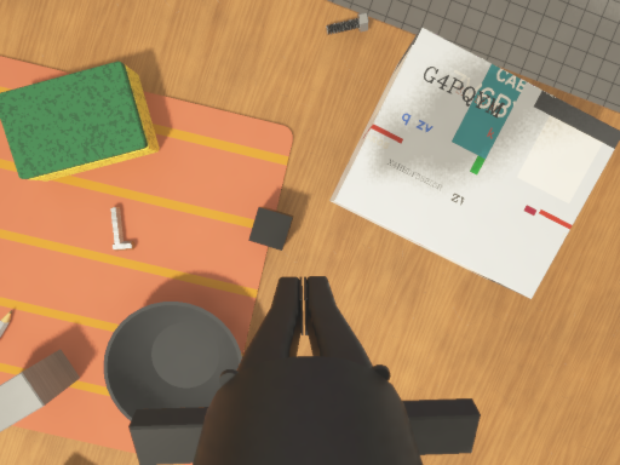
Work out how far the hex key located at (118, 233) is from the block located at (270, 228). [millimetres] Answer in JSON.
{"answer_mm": 133}
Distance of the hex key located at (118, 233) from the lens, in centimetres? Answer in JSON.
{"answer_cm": 31.7}
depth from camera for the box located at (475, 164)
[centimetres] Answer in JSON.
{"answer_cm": 25.1}
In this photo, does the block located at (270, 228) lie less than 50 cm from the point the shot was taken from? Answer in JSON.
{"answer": true}
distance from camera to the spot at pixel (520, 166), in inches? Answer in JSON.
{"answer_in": 9.9}
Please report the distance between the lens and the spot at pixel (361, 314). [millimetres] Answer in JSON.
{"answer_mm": 333}
